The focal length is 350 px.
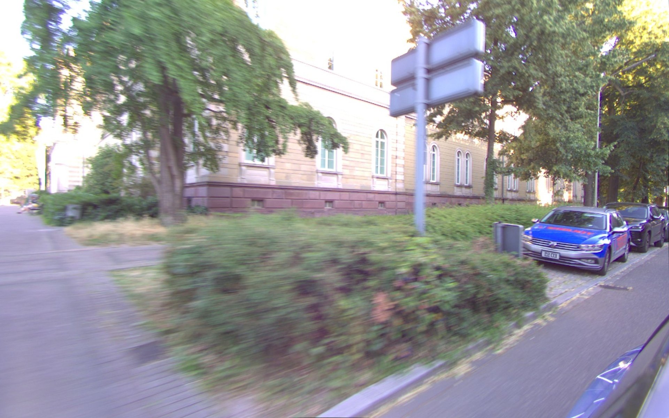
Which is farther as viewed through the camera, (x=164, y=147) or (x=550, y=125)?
(x=550, y=125)

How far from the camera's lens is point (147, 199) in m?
14.4

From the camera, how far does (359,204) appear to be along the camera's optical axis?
2362 cm

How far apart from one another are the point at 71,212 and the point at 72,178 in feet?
123

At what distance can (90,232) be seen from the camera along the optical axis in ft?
32.9

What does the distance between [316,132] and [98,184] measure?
70.2 feet

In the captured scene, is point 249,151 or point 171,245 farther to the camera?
point 249,151

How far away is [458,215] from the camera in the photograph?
33.6ft

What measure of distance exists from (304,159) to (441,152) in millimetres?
16266

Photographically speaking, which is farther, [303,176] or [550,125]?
[303,176]

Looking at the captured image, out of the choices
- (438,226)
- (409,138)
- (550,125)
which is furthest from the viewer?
(409,138)

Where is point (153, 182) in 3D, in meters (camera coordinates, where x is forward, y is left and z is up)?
(11.04, 5.63, 0.69)

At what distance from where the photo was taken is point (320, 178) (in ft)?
70.0

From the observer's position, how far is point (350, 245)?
13.8 ft

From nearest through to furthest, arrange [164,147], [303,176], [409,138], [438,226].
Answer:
[438,226] → [164,147] → [303,176] → [409,138]

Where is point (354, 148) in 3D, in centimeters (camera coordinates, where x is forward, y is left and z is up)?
(2339, -164, 369)

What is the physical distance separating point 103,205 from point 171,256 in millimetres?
12442

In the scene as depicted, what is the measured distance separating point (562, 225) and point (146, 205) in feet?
48.5

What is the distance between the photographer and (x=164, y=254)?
13.4 feet

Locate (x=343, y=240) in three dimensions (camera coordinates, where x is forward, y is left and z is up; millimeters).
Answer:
(4074, -161, -405)

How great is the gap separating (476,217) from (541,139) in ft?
35.1

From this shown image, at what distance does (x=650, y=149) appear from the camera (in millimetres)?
20076

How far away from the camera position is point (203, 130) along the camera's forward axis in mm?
14031
